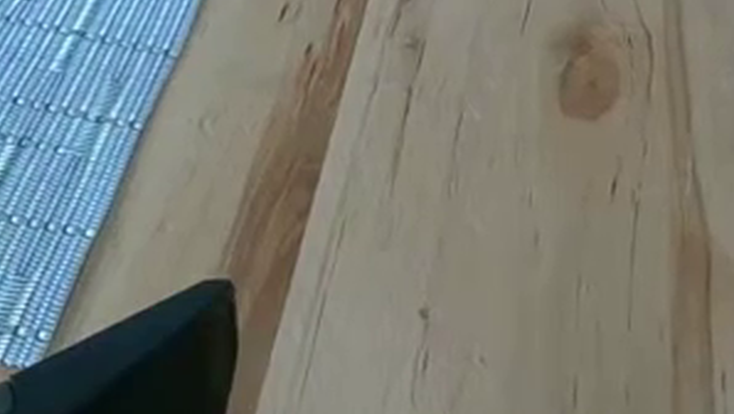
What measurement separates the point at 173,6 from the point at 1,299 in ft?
0.30

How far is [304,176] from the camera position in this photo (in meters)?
0.20

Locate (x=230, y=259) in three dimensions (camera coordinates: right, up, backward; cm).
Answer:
(-3.0, -1.2, -18.6)

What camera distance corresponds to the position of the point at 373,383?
173 millimetres

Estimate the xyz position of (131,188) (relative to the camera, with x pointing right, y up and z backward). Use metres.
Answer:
(-0.054, 0.004, -0.194)

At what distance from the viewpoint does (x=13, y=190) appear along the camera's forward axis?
19.2 centimetres

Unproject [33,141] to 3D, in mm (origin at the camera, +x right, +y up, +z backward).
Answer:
(-79, 16, -199)

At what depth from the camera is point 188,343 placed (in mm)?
92

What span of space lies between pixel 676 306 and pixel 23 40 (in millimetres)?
178

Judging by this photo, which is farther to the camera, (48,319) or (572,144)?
(572,144)

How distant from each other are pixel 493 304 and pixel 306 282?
0.04 metres

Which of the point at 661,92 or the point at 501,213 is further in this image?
the point at 661,92

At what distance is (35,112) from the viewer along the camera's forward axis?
0.669ft

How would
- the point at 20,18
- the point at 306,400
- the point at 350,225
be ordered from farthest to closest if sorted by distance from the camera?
the point at 20,18, the point at 350,225, the point at 306,400

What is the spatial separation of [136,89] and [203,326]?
0.417 ft

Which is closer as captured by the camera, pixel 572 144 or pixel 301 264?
pixel 301 264

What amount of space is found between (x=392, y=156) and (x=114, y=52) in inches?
3.07

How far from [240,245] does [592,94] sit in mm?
104

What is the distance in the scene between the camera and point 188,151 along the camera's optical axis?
0.658 ft

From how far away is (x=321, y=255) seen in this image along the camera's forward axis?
18.8 cm

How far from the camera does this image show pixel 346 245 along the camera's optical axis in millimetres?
190

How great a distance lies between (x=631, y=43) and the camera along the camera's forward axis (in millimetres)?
229

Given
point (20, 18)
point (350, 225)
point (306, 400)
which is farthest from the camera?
point (20, 18)
